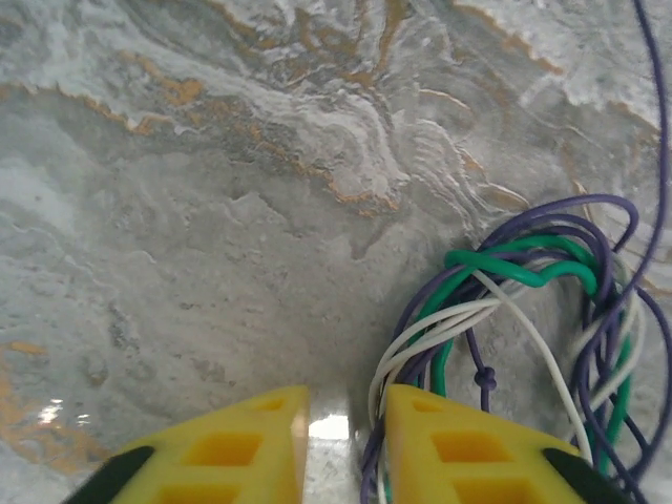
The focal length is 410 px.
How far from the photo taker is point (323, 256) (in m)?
0.097

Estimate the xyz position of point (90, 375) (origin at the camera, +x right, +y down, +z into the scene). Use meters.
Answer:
(-0.053, 0.026, 0.087)

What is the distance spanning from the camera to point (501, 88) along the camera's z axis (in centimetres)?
10.2

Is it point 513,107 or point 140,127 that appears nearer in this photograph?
point 140,127

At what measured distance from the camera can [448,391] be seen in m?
0.111

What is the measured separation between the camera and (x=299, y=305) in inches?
3.81

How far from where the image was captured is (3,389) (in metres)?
0.083

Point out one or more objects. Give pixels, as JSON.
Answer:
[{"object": "cables", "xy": [505, 273]}]

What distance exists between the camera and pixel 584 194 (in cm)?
11.3

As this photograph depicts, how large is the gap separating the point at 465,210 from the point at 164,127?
0.073 m

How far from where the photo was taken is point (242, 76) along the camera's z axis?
87 mm

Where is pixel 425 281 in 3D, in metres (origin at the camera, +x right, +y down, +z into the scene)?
(0.021, 0.007, 0.104)

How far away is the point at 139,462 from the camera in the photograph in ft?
0.199

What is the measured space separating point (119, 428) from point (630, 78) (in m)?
0.157

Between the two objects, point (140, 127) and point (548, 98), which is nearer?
point (140, 127)

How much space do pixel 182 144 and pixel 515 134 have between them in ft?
0.264

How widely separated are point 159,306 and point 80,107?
4.3 centimetres
